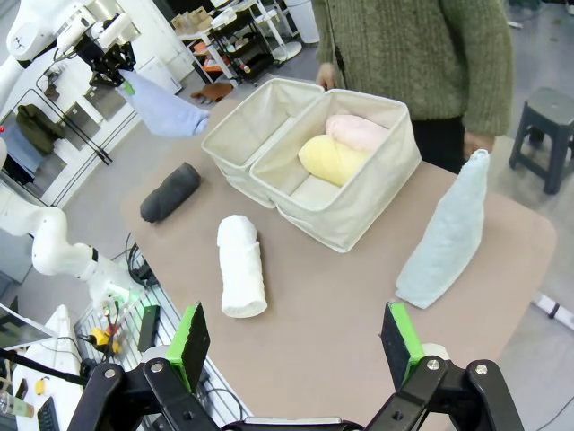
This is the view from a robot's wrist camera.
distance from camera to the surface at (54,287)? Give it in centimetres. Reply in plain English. Relative to the camera, the surface at (54,287) sits at a depth of 292.6 centimetres.
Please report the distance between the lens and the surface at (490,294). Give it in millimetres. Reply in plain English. The camera is separated from the surface at (490,294) by 452 millimetres.
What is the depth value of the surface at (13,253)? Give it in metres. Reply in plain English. Relative to the camera, the surface at (13,253) sits at a depth of 3.307 metres.
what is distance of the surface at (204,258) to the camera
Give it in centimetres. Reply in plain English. The estimated depth of the surface at (204,258) from the camera is 76.7 centimetres.
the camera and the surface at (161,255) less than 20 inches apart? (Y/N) N
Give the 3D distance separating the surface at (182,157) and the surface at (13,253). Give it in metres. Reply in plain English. In the real scene, the surface at (182,157) and the surface at (13,253) are separated by 4.089 metres, point to point.
